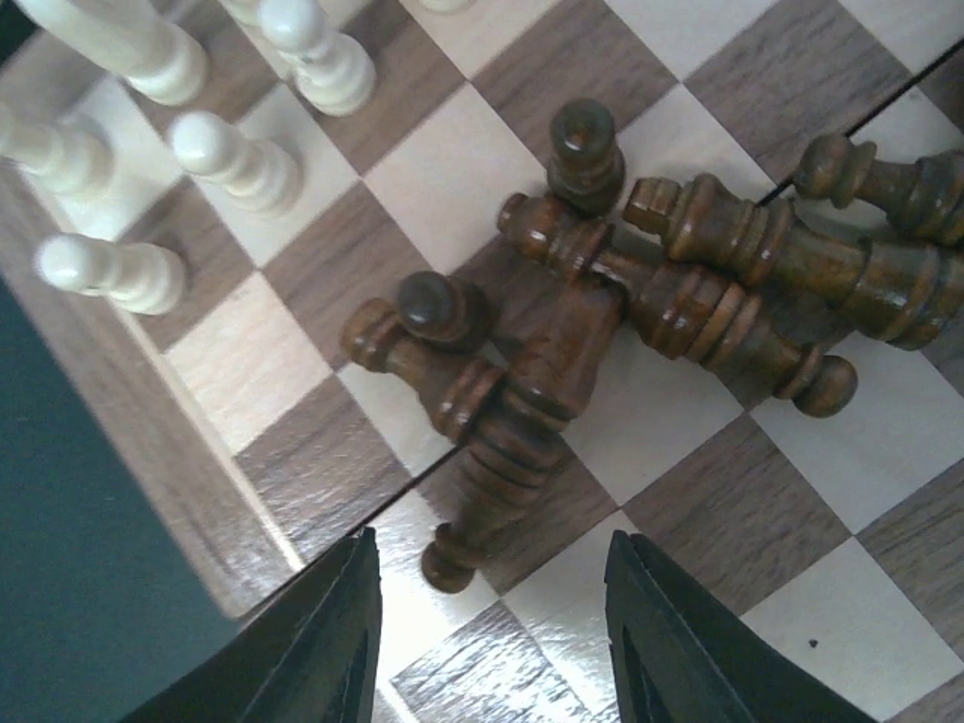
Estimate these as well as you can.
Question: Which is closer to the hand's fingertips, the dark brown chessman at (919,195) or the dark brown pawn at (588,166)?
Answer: dark brown pawn

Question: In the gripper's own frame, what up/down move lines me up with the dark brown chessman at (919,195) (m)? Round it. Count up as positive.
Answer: 0.05

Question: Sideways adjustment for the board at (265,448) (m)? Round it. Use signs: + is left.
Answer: 0.05

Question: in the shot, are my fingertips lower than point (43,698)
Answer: no

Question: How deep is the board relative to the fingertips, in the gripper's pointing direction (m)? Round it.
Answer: 0.04

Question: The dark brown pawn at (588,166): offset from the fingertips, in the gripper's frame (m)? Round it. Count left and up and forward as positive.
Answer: [-0.02, 0.06, 0.03]

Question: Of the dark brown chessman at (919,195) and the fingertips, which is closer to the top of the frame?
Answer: the dark brown chessman at (919,195)

